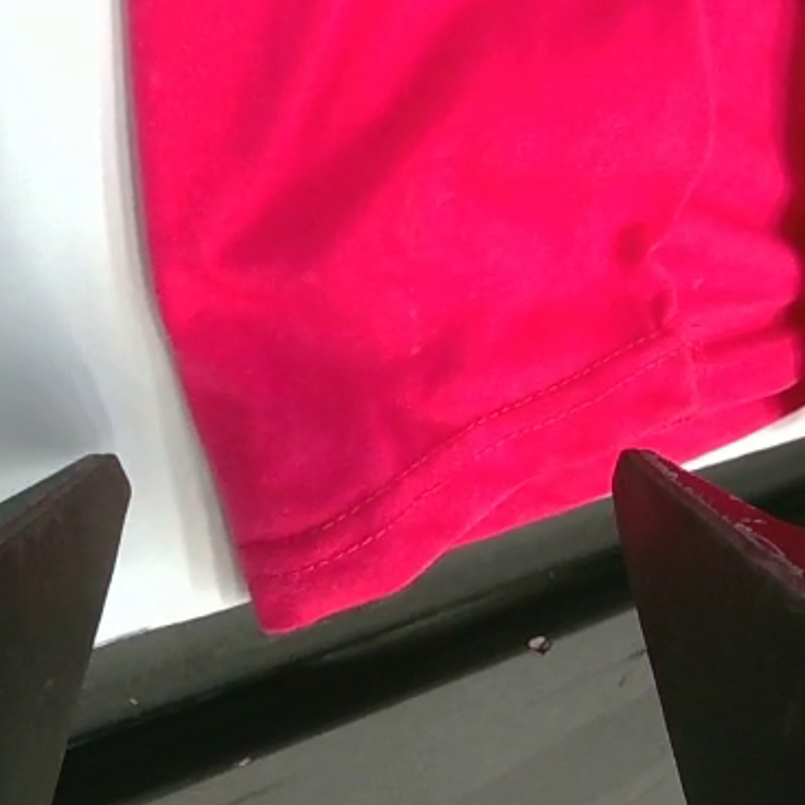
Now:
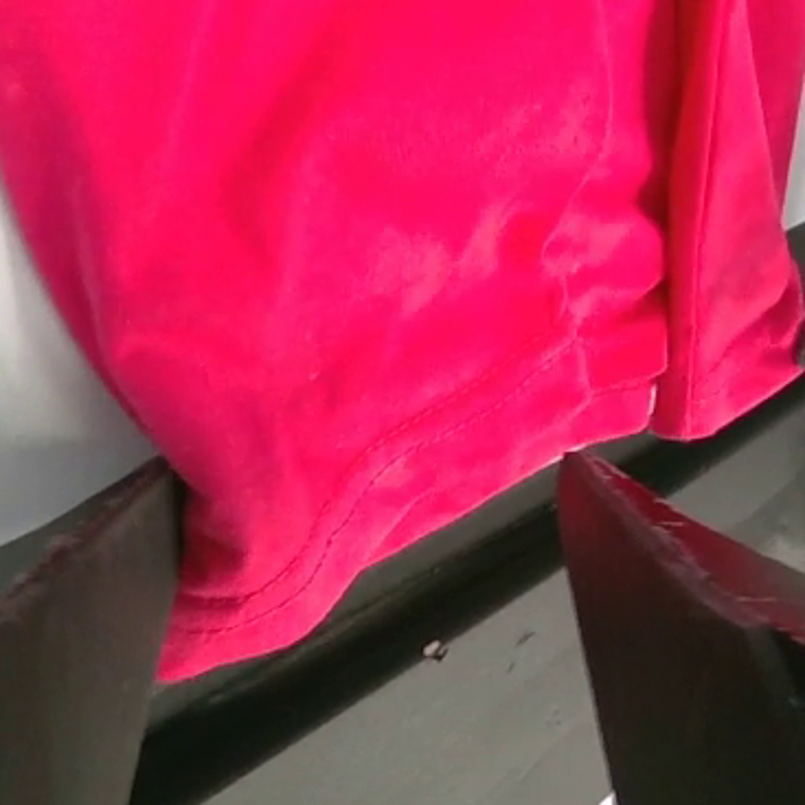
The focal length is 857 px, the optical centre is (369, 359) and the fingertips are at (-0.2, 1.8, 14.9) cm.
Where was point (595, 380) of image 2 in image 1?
[707, 386]
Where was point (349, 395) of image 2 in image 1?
[451, 375]
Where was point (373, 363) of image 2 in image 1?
[476, 347]
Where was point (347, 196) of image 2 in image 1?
[448, 187]
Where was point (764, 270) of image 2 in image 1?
out of view
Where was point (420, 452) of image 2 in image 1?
[521, 437]
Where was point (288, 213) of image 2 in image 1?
[392, 198]
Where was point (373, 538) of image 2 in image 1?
[472, 513]
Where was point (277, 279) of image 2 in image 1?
[381, 256]
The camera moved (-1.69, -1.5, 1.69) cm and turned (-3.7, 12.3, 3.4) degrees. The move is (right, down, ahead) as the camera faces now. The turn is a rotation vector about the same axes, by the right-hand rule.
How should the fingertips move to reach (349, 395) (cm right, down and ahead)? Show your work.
In image 1: (451, 375)
Lens distortion: small
Without the rotation = (451, 375) rotated by (3.7, -12.3, -3.4) degrees = (265, 320)
Shift in x = 265 − 349 = -84 px
Pixels from centre = 265 − 369 = -104 px
Depth = (focal length × move right − pixels from centre × move ahead) / shift = (857 × (-1.69) − (-104) × 1.69) / (-84) = (-1448.33 − (-175.76)) / (-84) = -1272.57 / (-84) = 15.1 cm
Right of the camera = (x − centre x) × depth / focal length = (349 − 369) × 15.1 / 857 = -0.4 cm
Down from the camera = (y − centre y) × depth / focal length = (395 − 359) × 15.1 / 857 = 0.6 cm
From the fingertips = (right, down, depth) − fingertips = (-0.4, 0.6, 15.1) − (-0.2, 1.8, 14.9) = (-0.2, -1.2, 0.2) cm
Between the fingers? maybe
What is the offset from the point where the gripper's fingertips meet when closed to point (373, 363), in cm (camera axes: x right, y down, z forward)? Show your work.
In image 1: (476, 347)
Lens distortion: small
Without the rotation = (476, 347) rotated by (3.7, -12.3, -3.4) degrees = (289, 291)
Shift in x = 289 − 373 = -84 px
Pixels from centre = 289 − 369 = -80 px
Depth = (focal length × move right − pixels from centre × move ahead) / shift = (857 × (-1.69) − (-80) × 1.69) / (-84) = (-1448.33 − (-135.2)) / (-84) = -1313.13 / (-84) = 15.6 cm
Right of the camera = (x − centre x) × depth / focal length = (373 − 369) × 15.6 / 857 = 0.1 cm
Down from the camera = (y − centre y) × depth / focal length = (363 − 359) × 15.6 / 857 = 0.1 cm
From the fingertips = (right, down, depth) − fingertips = (0.1, 0.1, 15.6) − (-0.2, 1.8, 14.9) = (0.3, -1.7, 0.7) cm
Between the fingers? no
